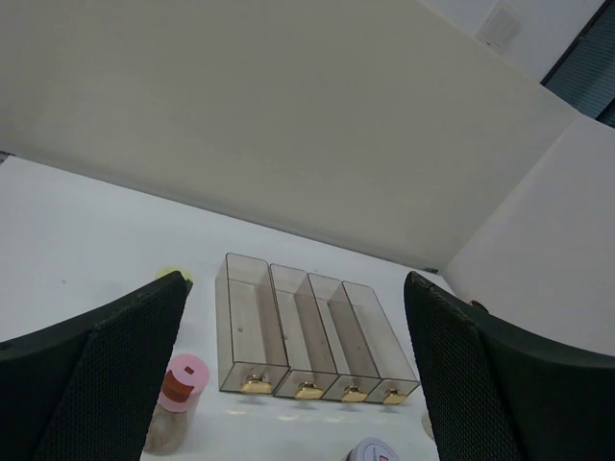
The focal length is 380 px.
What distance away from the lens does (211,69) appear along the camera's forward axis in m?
0.673

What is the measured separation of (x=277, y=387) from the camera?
52.0cm

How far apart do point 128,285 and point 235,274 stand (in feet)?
0.607

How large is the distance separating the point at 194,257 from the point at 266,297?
148 mm

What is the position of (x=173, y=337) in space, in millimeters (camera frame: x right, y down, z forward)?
(-48, 37, 135)

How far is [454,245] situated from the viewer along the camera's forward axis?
1134 millimetres

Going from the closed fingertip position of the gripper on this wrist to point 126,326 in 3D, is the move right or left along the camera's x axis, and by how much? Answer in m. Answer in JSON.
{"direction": "left", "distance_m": 0.042}

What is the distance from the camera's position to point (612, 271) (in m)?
0.798

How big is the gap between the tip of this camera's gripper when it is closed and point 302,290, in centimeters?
60.0

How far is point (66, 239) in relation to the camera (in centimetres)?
57.1

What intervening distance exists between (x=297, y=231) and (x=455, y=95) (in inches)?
18.77

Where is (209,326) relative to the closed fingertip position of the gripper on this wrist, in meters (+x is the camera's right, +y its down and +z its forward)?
(-0.144, 0.124, 0.425)

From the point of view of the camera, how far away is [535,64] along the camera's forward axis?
49.88 inches

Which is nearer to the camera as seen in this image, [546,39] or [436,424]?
[436,424]

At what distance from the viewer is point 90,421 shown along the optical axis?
0.084m

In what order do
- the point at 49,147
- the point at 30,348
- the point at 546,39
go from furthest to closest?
the point at 546,39, the point at 49,147, the point at 30,348

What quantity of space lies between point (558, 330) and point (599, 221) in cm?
26.5

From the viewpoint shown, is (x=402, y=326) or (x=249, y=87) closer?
(x=249, y=87)

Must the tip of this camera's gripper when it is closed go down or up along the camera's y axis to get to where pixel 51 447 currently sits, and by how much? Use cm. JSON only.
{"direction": "down", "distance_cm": 2.6}

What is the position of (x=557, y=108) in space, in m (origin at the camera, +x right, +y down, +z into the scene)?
(0.603, -0.304, 0.899)

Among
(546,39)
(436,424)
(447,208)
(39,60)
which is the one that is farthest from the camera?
(546,39)

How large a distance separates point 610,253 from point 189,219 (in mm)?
899

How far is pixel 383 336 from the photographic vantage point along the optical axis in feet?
2.428

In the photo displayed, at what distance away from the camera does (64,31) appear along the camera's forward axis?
1.941 ft

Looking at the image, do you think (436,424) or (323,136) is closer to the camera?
(436,424)

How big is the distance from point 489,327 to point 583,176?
40.42 inches

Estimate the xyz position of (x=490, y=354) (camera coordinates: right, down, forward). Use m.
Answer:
(0.037, 0.025, 0.076)
